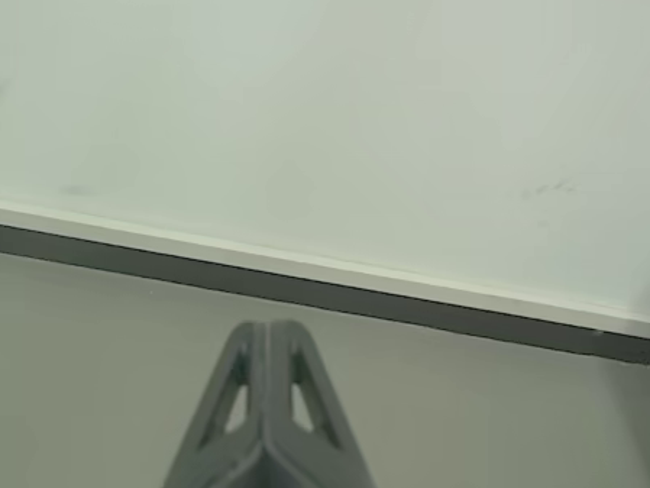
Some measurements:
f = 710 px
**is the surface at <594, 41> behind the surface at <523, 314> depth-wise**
no

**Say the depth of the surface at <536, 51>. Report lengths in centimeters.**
approx. 67.4 cm

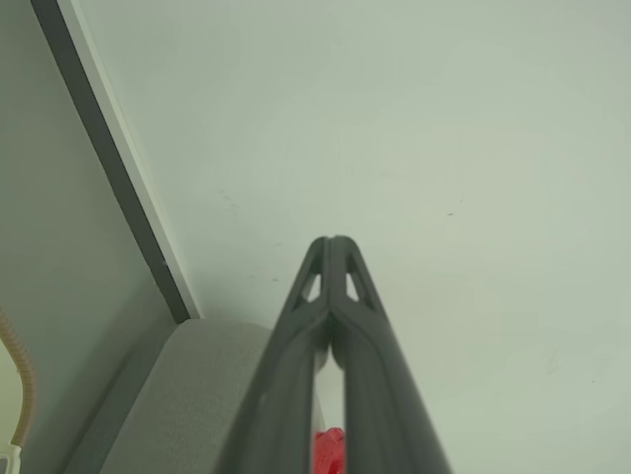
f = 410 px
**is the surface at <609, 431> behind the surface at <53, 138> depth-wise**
yes

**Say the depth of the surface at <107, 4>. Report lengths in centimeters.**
approx. 53.7 cm

